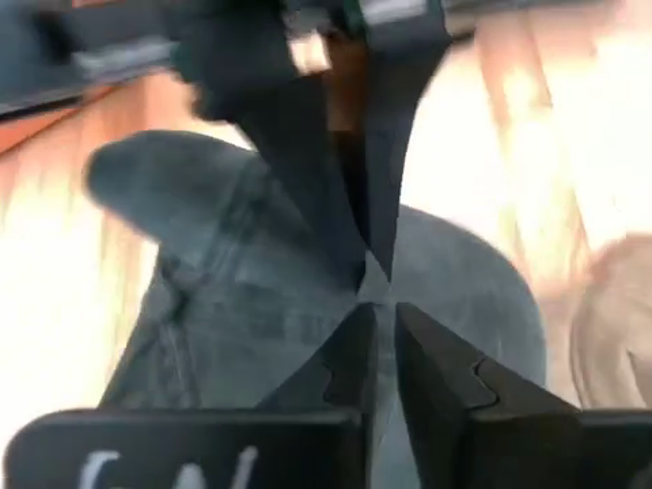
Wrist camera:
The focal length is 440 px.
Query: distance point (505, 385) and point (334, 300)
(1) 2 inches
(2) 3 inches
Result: (2)
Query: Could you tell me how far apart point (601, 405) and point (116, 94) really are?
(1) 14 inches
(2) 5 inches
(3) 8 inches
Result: (1)
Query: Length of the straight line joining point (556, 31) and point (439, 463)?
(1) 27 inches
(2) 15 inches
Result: (2)
